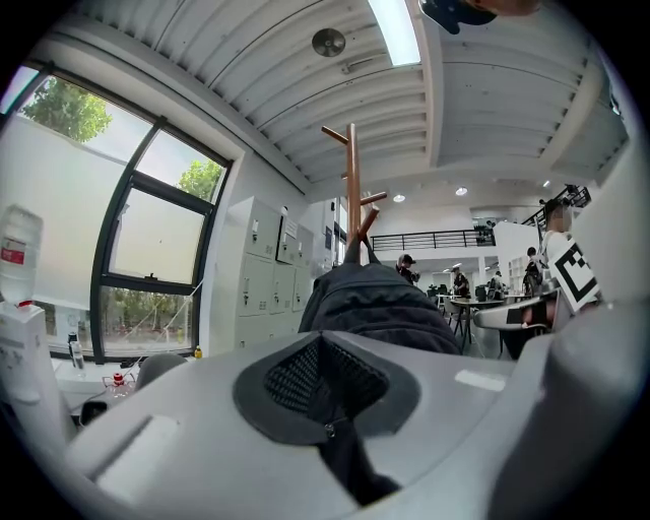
Q: Depth to the rack @ 351,183, please.
A: 0.3 feet B: 0.1 feet C: 1.2 feet D: 0.6 feet
A: C
Q: Which is nearest the camera out of the surface at 248,310 and the surface at 326,246?
A: the surface at 326,246 B: the surface at 248,310
A: B
Q: Can you tell how far the surface at 287,196 is from the camera?
A: 6.8 feet B: 2.6 feet C: 11.2 feet D: 4.2 feet
A: A
Q: Please estimate how far the surface at 409,238 lies from the rack @ 351,183.
A: 13.7 feet B: 22.8 feet
A: B
